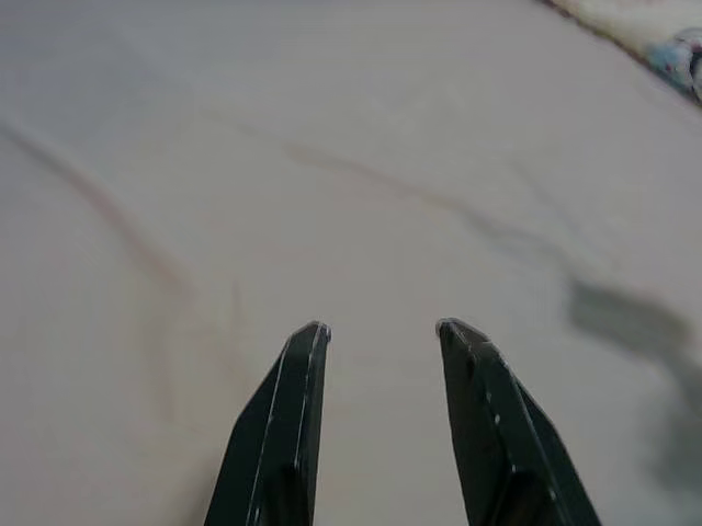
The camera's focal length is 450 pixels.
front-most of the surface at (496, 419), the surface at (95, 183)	The surface at (496, 419).
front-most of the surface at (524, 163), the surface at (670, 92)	The surface at (524, 163).
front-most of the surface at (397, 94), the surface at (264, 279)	The surface at (264, 279).
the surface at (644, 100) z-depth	22 inches.
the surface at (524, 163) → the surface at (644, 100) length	10 inches.
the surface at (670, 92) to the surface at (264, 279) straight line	23 inches.
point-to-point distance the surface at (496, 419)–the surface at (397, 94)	19 inches.
